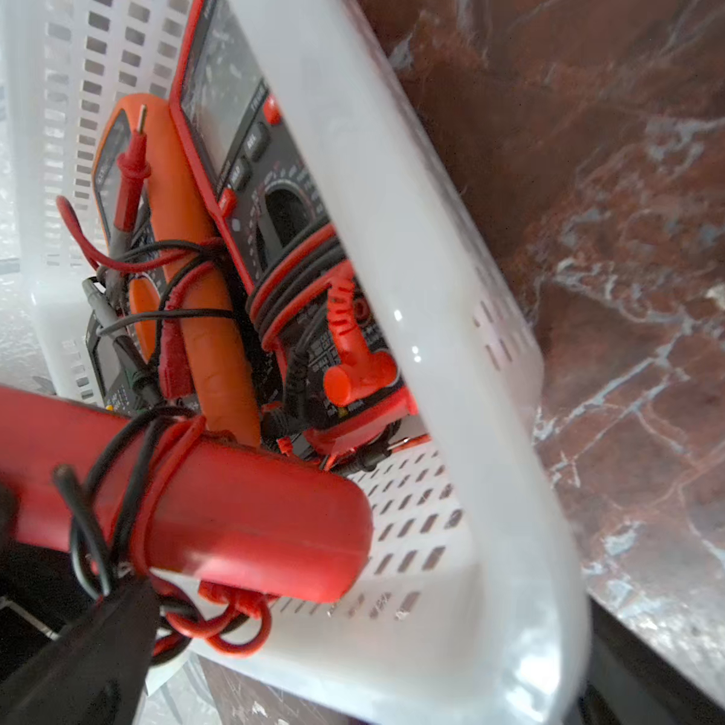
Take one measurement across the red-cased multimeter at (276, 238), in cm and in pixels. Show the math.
Actual size ≈ 16.7 cm
Opposite edges: (185, 35), (368, 441)
Size in pixels = √((368 - 185)² + (441 - 35)²) = 445 px
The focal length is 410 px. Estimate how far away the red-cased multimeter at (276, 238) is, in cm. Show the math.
Distance from the camera = focal length × actual size / size in pixels = 410 × 16.7 / 445 = 15.4 cm
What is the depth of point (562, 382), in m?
0.147
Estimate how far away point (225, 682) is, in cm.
57.2
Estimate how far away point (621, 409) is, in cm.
13.5
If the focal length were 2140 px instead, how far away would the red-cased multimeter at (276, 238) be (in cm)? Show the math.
Distance from the camera = focal length × actual size / size in pixels = 2140 × 16.7 / 445 = 80.3 cm
